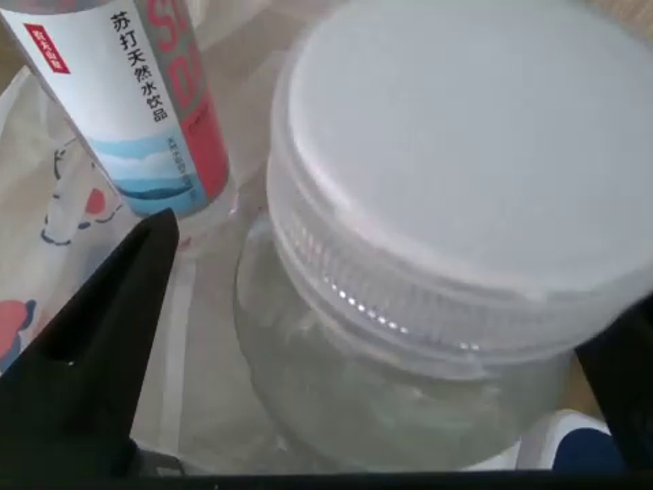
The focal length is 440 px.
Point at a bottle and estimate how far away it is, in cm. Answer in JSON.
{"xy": [108, 48], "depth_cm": 13.3}
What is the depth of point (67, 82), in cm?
13.8
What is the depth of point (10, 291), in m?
0.191
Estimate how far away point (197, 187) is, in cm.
19.9
